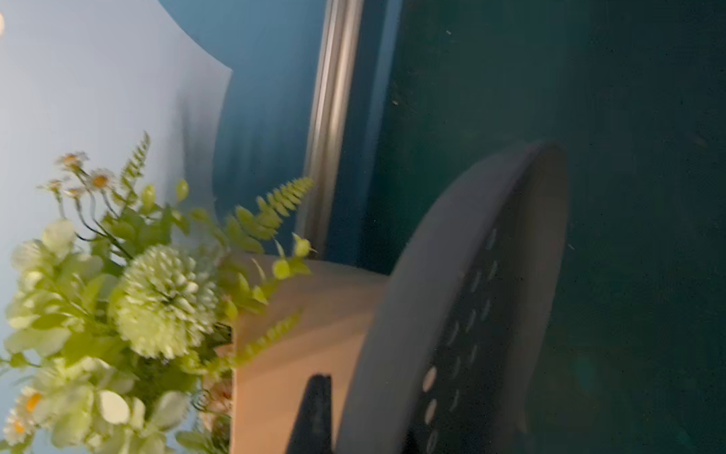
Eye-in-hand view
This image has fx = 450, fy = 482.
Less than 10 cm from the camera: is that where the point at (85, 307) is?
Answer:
No
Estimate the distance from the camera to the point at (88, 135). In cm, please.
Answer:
About 42.3 cm
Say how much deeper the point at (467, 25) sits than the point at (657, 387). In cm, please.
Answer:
About 12.9 cm
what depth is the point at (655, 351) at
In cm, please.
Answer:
About 25.4 cm
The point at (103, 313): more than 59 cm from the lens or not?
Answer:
No
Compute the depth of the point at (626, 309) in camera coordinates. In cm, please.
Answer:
About 26.7 cm
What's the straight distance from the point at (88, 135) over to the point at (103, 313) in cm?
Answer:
About 21.4 cm
